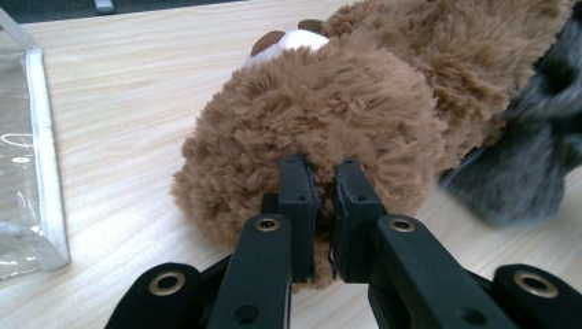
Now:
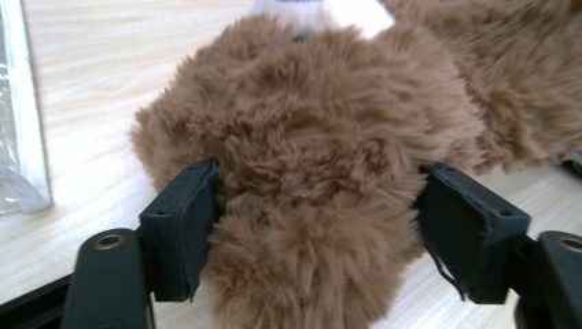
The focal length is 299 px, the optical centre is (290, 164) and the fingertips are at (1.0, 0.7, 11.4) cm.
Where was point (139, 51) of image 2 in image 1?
[148, 112]
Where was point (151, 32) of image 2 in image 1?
[159, 94]
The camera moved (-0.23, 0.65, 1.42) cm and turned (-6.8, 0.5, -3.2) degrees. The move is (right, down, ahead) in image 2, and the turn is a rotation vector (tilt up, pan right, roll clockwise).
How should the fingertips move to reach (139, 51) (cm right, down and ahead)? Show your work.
In image 1: (148, 112)
Lens distortion: small
With the camera's turn undone = (148, 112) rotated by (6.8, -0.5, 3.2) degrees = (145, 66)
Parallax in y = 66 − 51 = 15 px
Pixels from centre = 66 − 164 = -98 px
Depth = (focal length × move down − pixels from centre × move ahead) ÷ parallax = (299 × 0.65 − (-98) × 1.42) ÷ 15 = (194.35 − (-139.16)) ÷ 15 = 333.51 ÷ 15 = 22.2 cm
Right of the camera ≈ -11.4 cm
Down from the camera ≈ -8.5 cm
Offset = (right, down, depth) − fingertips = (-11.4, -8.5, 22.2) − (1.0, 0.7, 11.4) = (-12.4, -9.2, 10.8) cm
Between the fingers? no
